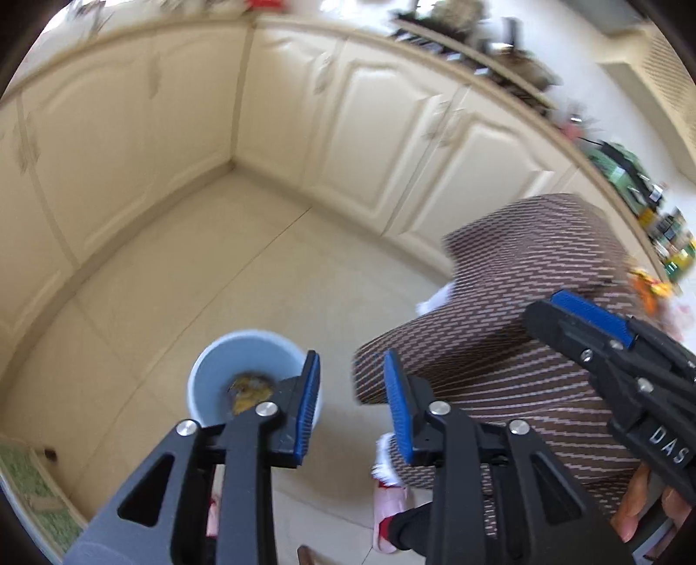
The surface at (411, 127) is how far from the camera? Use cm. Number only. 72.0
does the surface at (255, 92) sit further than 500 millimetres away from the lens Yes.
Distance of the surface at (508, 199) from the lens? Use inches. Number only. 28.7
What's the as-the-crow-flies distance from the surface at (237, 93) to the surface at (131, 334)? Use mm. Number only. 1008
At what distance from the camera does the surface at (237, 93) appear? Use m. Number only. 0.833
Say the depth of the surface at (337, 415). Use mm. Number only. 686
